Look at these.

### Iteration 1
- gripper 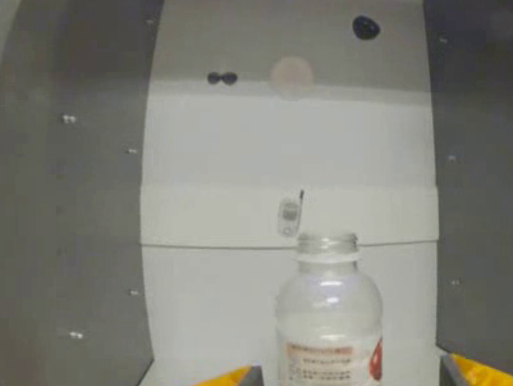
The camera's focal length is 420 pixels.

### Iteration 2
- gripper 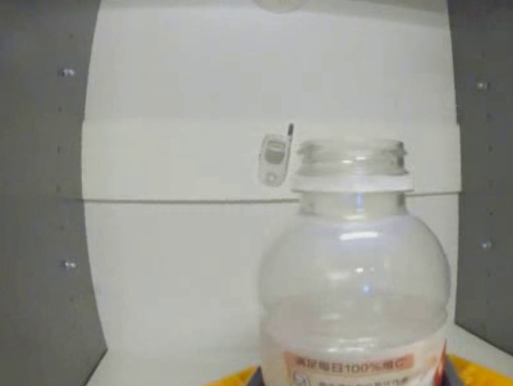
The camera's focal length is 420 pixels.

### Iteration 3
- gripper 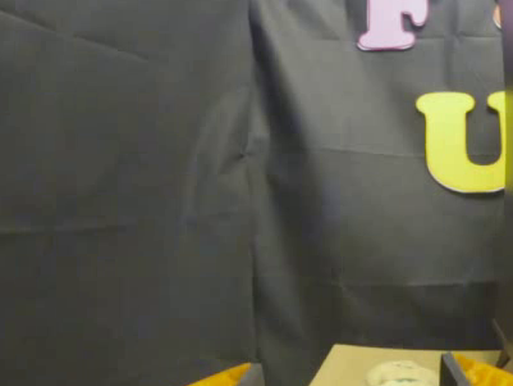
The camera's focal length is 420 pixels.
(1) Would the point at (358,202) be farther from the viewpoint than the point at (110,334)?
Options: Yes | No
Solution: Yes
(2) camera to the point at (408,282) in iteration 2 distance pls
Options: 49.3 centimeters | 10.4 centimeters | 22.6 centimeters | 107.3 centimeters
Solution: 10.4 centimeters
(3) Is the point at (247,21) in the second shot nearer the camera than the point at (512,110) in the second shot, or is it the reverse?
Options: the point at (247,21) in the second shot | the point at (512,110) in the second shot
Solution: the point at (512,110) in the second shot
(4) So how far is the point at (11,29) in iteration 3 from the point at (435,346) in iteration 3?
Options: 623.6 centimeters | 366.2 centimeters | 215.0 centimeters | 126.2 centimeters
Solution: 126.2 centimeters
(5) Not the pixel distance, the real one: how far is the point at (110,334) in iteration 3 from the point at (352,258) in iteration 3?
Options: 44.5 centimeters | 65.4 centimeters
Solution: 65.4 centimeters
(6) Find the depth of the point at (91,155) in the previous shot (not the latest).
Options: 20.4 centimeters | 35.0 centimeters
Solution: 35.0 centimeters
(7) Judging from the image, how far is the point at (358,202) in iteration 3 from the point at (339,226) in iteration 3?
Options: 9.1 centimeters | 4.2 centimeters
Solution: 9.1 centimeters
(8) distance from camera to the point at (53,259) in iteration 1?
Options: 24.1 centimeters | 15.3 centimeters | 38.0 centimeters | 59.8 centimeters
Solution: 24.1 centimeters
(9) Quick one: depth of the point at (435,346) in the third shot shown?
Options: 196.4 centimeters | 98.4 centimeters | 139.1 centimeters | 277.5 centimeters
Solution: 98.4 centimeters
